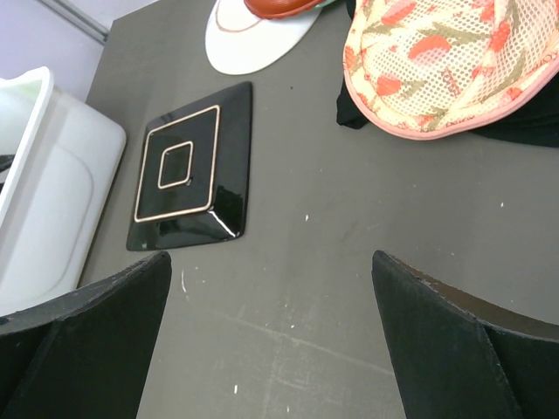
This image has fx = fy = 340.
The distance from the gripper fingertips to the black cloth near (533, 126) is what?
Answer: about 234 millimeters
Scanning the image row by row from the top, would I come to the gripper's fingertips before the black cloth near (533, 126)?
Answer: no
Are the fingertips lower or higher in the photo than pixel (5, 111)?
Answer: lower
